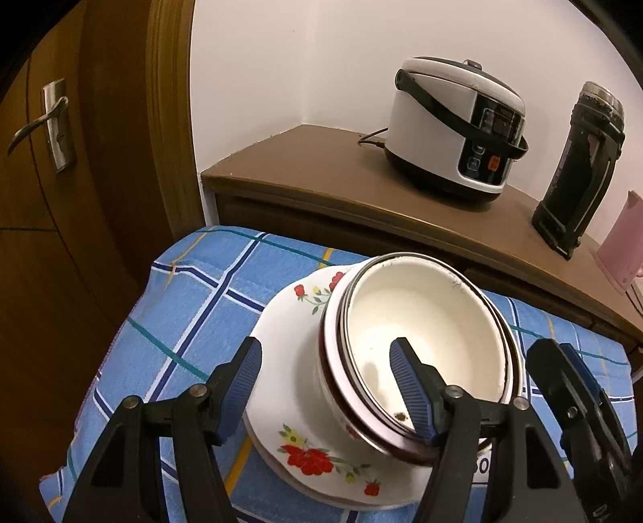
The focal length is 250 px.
<question>Let me know the depth of the point at (516, 292). (Unit: m) Roughly is fine. Answer in a sentence.</question>
<answer>The photo places the point at (516, 292) at a depth of 0.27 meters.</answer>
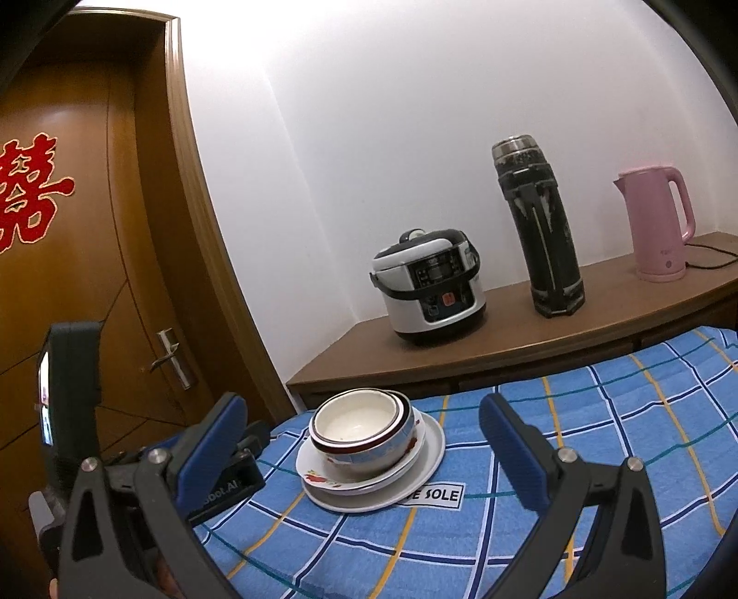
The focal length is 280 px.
<question>Let me know the depth of the point at (303, 126). (Unit: m) Roughly is fine. Answer in a sentence.</question>
<answer>The photo places the point at (303, 126) at a depth of 0.81 meters.</answer>
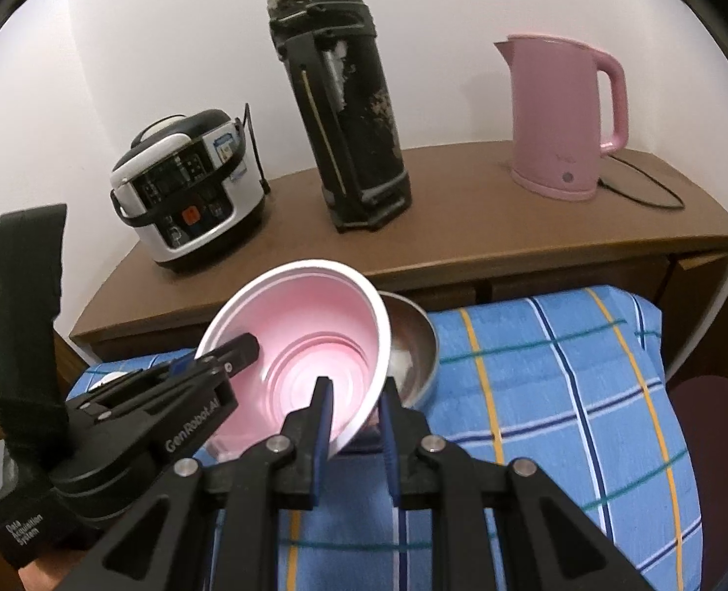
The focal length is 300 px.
<question>Let me know the depth of the point at (175, 404). (Unit: m) Roughly is fine. Answer in a sentence.</question>
<answer>The photo places the point at (175, 404) at a depth of 0.09 meters.</answer>
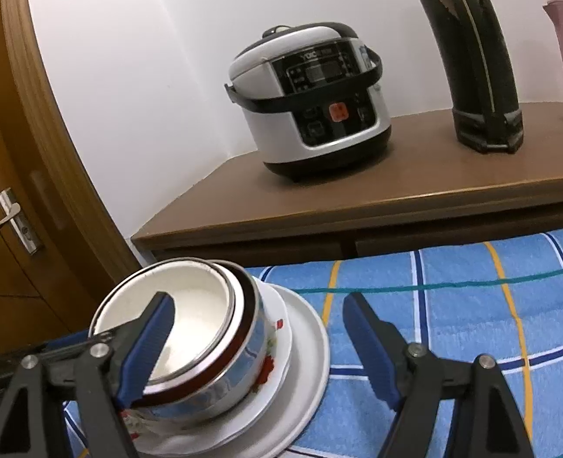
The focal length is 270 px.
<question>Let me know the depth of the point at (122, 111). (Unit: m) Roughly is fine. Answer in a sentence.</question>
<answer>The photo places the point at (122, 111) at a depth of 0.42 meters.</answer>
